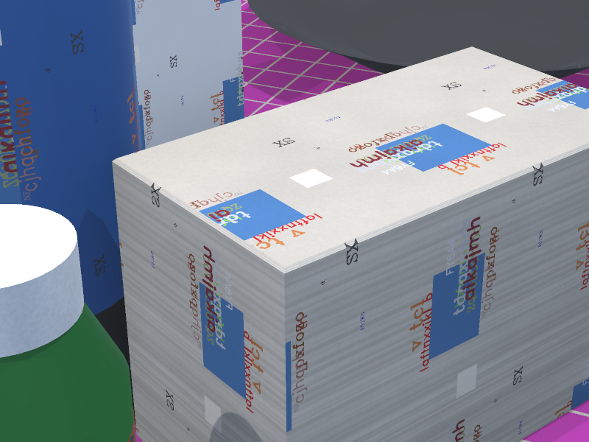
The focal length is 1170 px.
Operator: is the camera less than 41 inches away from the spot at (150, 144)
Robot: Yes.
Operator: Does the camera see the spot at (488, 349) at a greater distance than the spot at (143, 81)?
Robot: No.
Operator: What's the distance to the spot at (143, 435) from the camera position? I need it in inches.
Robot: ~11.8 inches.
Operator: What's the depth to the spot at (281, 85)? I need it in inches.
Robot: ~20.4 inches.
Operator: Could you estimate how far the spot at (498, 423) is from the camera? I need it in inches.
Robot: ~11.4 inches.
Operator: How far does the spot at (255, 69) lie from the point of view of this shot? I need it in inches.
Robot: ~21.0 inches.
